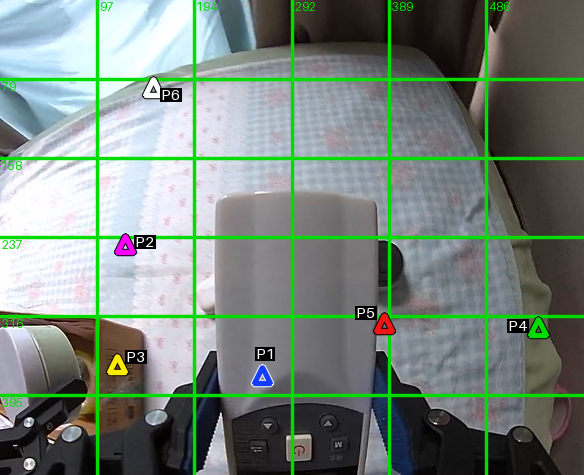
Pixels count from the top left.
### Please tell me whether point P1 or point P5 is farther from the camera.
point P5

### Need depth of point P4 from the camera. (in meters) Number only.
0.302

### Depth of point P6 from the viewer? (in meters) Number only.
0.594

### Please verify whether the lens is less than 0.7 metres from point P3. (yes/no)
yes

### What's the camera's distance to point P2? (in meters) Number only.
0.436

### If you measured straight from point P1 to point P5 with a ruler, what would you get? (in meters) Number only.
0.282

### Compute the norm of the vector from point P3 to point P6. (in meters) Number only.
0.603

